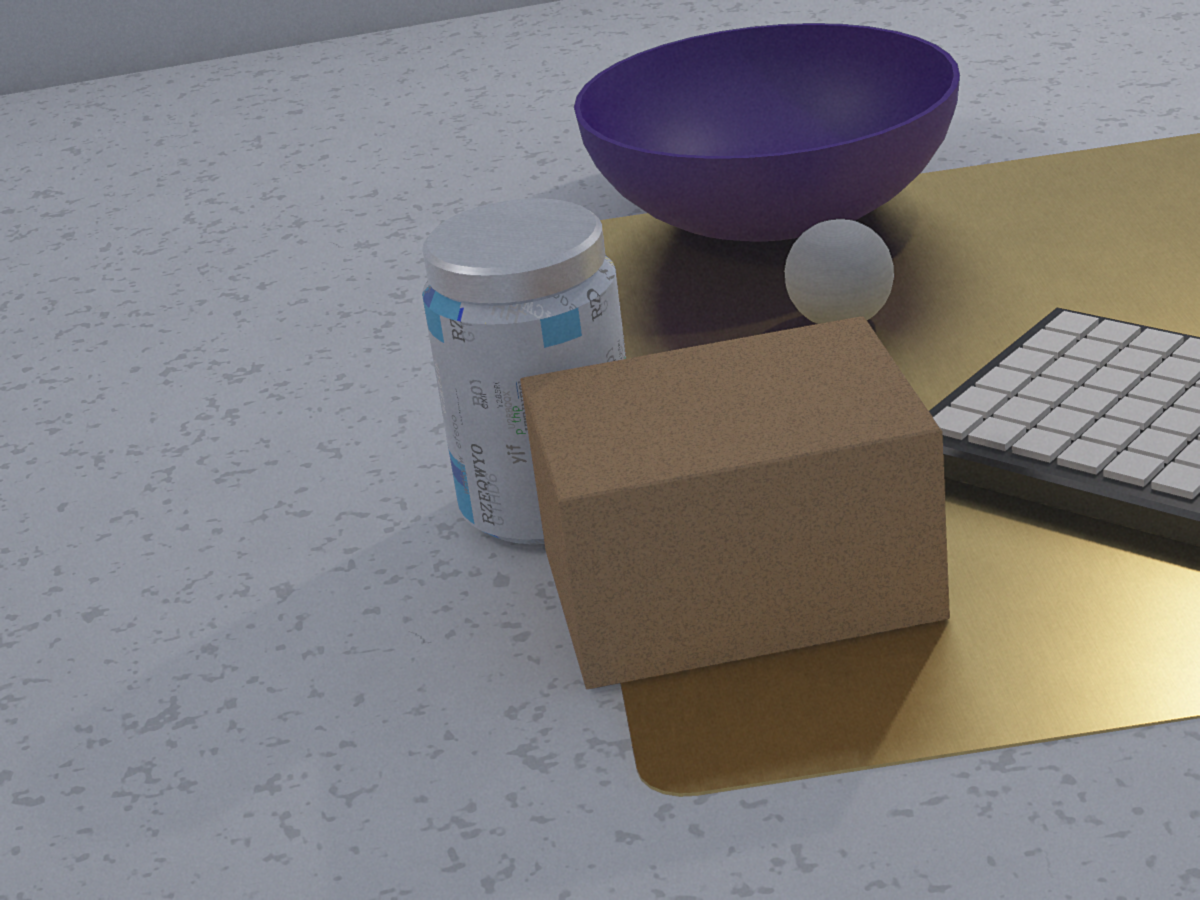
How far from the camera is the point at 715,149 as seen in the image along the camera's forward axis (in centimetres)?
111.6

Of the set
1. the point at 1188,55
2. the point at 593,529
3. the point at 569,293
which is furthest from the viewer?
the point at 1188,55

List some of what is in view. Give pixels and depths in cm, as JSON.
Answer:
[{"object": "ball", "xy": [839, 272], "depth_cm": 91.3}, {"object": "bowl", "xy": [769, 114], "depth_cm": 112.5}]

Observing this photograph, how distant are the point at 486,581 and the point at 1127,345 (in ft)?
0.934

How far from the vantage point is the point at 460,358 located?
0.774m

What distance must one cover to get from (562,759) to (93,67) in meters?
0.846

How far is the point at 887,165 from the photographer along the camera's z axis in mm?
980

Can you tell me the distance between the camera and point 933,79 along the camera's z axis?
3.494 feet

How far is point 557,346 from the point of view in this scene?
76.6cm

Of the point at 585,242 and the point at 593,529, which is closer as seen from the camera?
the point at 593,529

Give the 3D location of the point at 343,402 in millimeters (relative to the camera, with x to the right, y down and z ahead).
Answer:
(-114, -21, 939)

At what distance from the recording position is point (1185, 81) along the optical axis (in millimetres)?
1165

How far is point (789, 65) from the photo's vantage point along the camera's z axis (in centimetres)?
112.4

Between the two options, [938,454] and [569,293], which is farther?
[569,293]

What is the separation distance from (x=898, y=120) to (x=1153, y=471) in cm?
36.2

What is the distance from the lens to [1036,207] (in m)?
1.035

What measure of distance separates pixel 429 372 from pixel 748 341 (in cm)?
22.6

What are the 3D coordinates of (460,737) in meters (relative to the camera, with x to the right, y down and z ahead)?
(-0.047, 0.096, 0.710)
